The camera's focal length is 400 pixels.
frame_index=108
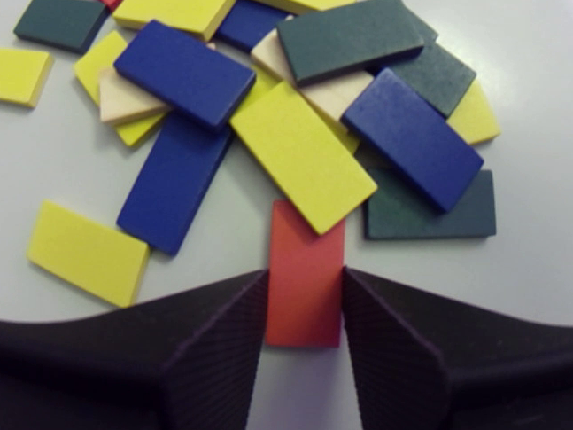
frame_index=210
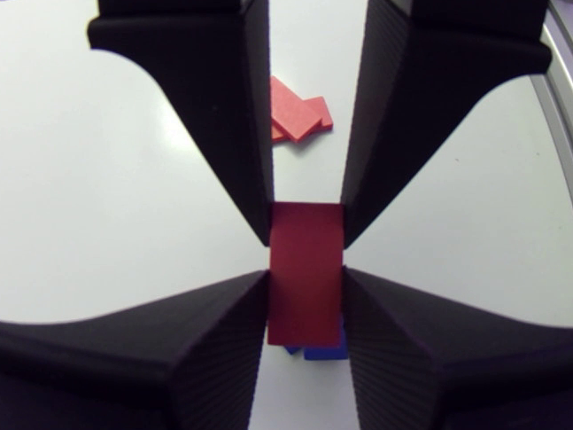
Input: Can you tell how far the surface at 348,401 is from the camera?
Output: 19.3cm
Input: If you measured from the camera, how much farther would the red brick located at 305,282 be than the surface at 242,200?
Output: 4.0cm
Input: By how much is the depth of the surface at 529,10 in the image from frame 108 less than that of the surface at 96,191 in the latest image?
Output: 9.3cm
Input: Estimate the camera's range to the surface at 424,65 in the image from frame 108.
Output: 11.5cm
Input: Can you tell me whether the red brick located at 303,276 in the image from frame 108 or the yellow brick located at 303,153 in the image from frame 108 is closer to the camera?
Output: the yellow brick
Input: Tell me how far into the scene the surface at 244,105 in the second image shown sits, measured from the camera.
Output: 7.8cm
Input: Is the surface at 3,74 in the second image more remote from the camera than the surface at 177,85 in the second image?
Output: yes
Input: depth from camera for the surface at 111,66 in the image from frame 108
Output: 11.6cm
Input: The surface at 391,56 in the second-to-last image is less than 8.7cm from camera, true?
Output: no
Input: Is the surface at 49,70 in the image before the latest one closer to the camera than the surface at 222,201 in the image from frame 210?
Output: yes
